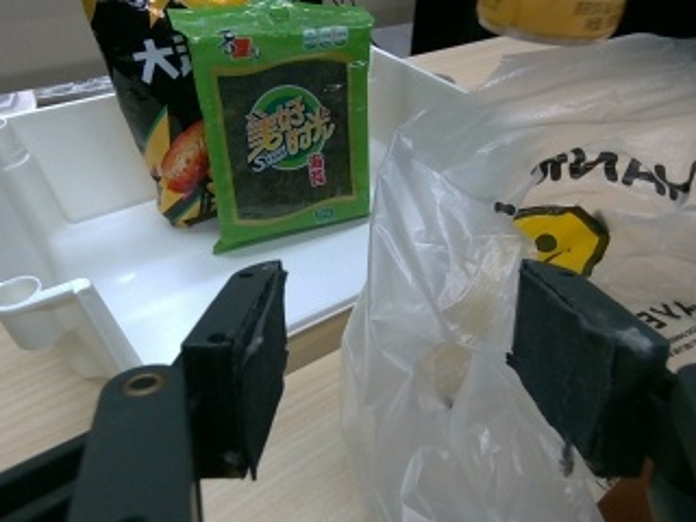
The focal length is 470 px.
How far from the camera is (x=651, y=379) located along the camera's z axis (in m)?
0.069

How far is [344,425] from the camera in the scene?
8.53 inches

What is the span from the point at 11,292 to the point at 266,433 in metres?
0.156

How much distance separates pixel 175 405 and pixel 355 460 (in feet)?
0.547

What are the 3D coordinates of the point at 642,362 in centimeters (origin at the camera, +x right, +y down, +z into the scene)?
(4.4, 1.5, 6.8)

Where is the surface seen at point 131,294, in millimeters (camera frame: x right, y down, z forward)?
(-132, 21, 292)

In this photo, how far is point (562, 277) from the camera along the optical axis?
0.304 ft

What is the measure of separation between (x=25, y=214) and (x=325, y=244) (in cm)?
19.0

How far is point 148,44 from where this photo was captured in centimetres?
26.1

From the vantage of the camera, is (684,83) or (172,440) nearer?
(172,440)

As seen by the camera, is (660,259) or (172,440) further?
(660,259)

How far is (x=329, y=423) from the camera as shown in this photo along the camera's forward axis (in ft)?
0.750

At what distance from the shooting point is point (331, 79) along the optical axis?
0.935ft

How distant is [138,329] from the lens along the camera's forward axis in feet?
0.890

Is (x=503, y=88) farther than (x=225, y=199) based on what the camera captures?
No

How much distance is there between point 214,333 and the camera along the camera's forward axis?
0.072 metres

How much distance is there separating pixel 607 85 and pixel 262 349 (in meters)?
0.223

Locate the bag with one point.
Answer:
[446,327]
